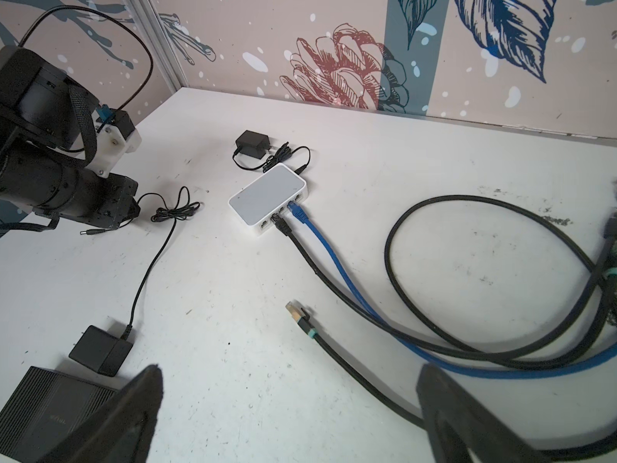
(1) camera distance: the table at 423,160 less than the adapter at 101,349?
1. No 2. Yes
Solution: 1
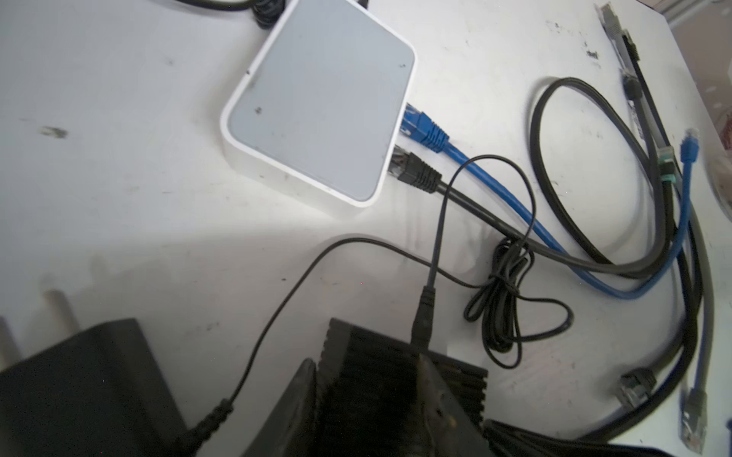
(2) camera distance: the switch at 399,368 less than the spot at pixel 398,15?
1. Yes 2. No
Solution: 1
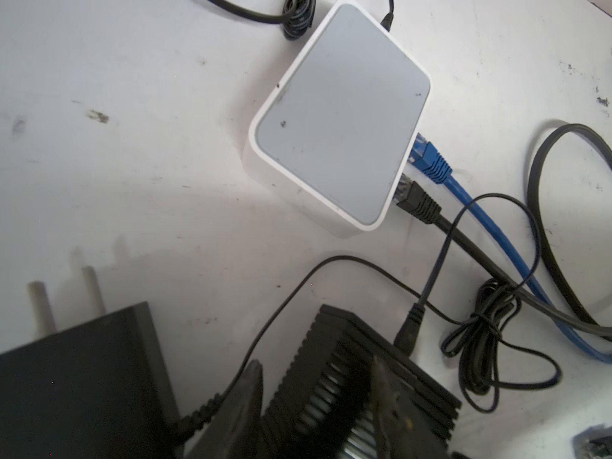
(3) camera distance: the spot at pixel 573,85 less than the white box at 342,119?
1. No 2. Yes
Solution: 1
